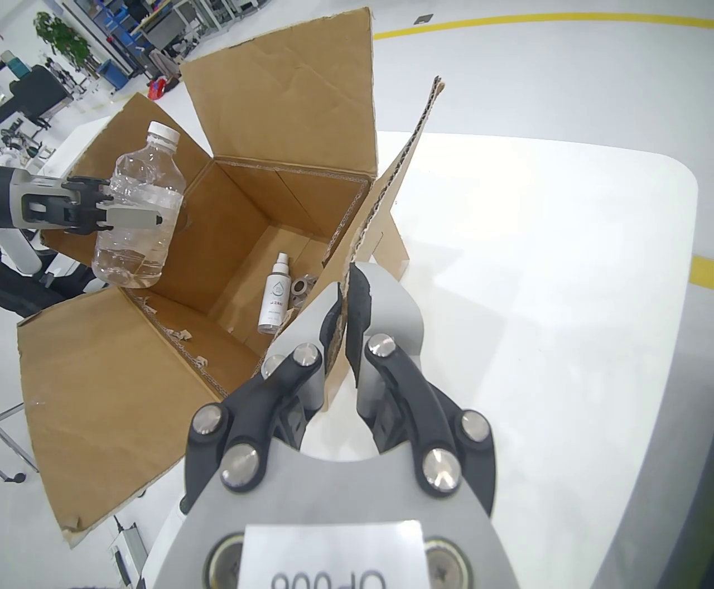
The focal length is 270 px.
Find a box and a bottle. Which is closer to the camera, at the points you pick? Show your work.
Box: at (254, 215), depth ≈ 47.9 cm
Bottle: at (130, 258), depth ≈ 29.5 cm
Comparison: 29.5 < 47.9
Closer to the camera: bottle
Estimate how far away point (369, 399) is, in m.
0.091
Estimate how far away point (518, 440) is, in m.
0.253
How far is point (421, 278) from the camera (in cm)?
36.5
